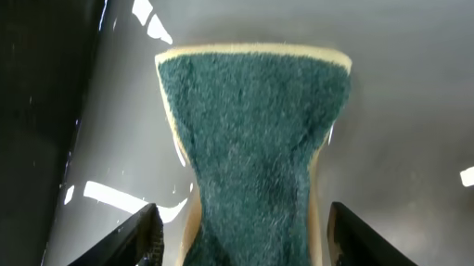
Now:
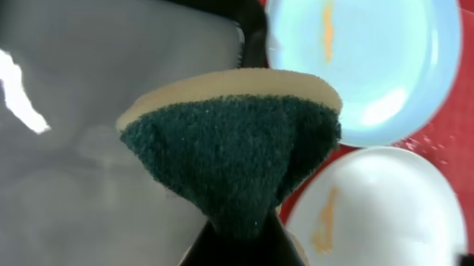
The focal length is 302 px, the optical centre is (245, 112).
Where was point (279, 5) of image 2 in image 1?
out of view
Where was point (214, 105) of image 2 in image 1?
moved
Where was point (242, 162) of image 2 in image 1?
moved
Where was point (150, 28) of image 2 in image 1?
out of view
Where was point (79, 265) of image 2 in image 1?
out of view
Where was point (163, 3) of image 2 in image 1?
out of view
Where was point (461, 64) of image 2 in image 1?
out of view
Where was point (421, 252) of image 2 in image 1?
out of view
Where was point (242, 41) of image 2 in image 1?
out of view
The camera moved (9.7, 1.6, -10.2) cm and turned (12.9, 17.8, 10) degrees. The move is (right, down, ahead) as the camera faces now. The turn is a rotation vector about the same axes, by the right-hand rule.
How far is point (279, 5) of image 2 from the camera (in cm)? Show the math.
Match in image 1: out of view, so can't triangulate
Depth ≈ 23.7 cm
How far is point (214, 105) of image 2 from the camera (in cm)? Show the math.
Match in image 1: it moved, so can't triangulate
Depth ≈ 6.8 cm
